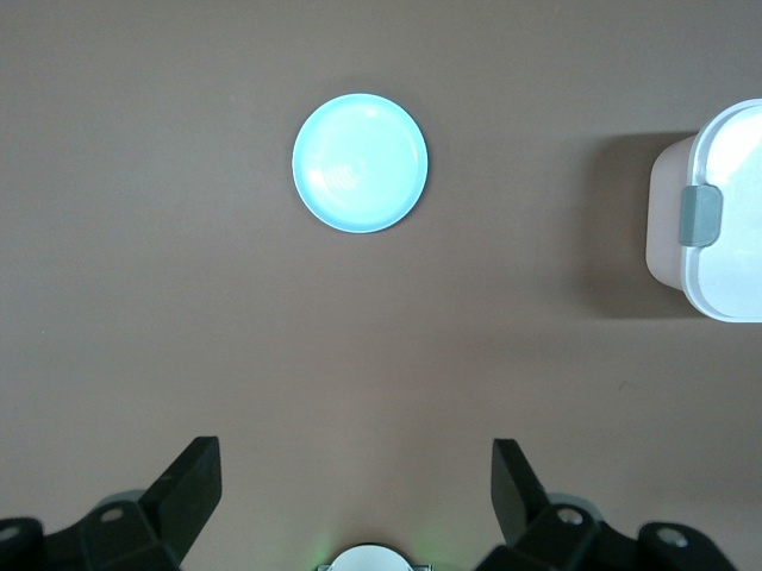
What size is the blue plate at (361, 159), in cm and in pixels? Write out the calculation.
Real size ~ 18.5 cm
Edges: (359, 94), (359, 232)
Apparent size = 232 - 94 = 138 px
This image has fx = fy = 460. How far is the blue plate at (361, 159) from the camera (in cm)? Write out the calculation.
Depth = focal length * real size / apparent size = 460 * 18.5 / 138 = 61.7 cm
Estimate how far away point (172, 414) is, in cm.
72.2
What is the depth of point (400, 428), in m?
0.711
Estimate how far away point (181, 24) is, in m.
0.626
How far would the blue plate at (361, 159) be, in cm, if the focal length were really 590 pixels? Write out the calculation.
Depth = focal length * real size / apparent size = 590 * 18.5 / 138 = 79.1 cm
